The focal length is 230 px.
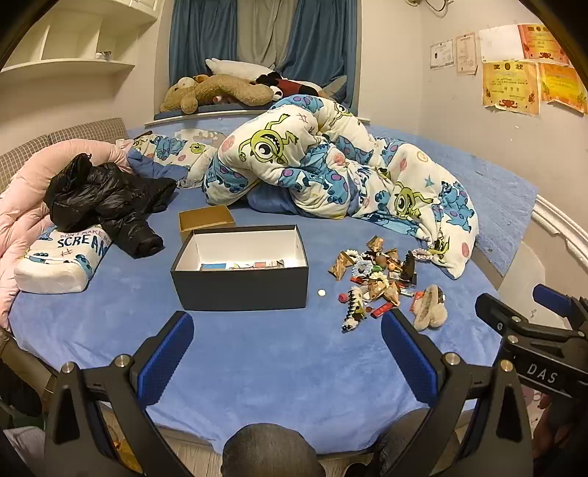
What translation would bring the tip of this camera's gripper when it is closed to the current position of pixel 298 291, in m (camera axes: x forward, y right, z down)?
(0.373, 0.024, 0.069)

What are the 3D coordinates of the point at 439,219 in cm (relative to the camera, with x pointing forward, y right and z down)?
(73.1, 58.5, -9.9)

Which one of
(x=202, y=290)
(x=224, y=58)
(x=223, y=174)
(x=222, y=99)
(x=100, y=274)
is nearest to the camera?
(x=202, y=290)

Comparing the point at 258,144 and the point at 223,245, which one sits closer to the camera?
the point at 223,245

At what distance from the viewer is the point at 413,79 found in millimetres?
1067

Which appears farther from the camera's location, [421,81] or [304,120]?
[421,81]

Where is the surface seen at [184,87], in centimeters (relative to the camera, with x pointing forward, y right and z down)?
(123.3, -76.6, -117.2)

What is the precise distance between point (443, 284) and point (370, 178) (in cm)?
57.4

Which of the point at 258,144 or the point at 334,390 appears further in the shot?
the point at 258,144

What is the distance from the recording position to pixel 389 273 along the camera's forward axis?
2.076ft

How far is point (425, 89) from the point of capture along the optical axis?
1.065 m

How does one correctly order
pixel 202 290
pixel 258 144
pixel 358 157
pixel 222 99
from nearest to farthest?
pixel 202 290 → pixel 258 144 → pixel 358 157 → pixel 222 99

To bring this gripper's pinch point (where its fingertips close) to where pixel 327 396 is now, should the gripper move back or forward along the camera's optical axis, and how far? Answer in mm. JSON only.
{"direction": "forward", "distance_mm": 210}

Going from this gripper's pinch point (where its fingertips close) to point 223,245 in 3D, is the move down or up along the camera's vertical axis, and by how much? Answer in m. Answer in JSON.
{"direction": "up", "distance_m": 0.035}

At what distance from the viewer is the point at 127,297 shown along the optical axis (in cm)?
51.3

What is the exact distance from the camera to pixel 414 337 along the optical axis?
0.257ft

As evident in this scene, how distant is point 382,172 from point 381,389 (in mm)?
913

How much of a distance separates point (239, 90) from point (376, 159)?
0.944 metres

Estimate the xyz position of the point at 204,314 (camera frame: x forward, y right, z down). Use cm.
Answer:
(50.2, -20.2, 16.7)

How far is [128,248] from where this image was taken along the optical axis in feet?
2.178

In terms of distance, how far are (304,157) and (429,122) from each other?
3.268 ft

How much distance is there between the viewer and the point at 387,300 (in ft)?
1.792

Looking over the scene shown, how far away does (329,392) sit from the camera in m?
0.346

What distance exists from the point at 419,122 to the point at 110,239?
6.354 ft

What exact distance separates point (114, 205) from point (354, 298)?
88.7 centimetres

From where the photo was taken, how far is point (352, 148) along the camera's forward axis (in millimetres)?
979

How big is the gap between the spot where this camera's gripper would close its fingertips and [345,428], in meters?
0.332
